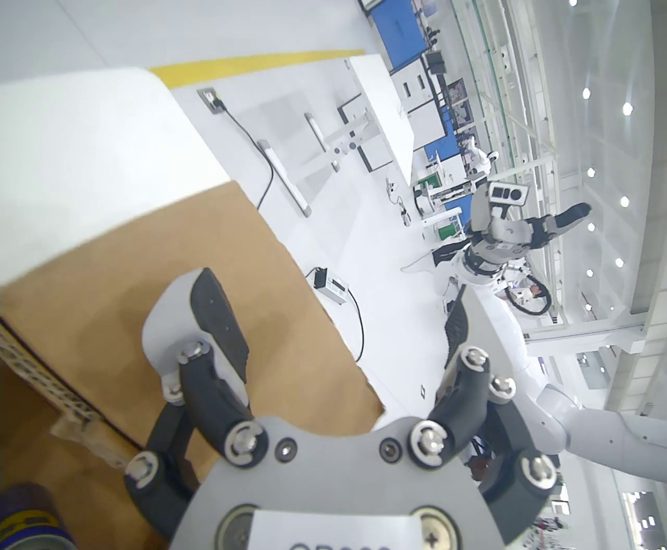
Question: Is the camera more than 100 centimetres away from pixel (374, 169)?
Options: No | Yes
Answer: Yes

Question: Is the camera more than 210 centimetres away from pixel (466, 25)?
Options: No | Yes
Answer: Yes

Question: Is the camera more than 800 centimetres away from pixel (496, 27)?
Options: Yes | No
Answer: No

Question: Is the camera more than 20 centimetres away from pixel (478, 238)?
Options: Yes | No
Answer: Yes

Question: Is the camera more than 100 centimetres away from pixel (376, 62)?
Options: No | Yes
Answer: Yes

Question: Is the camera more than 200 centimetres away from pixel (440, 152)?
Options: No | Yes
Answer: Yes

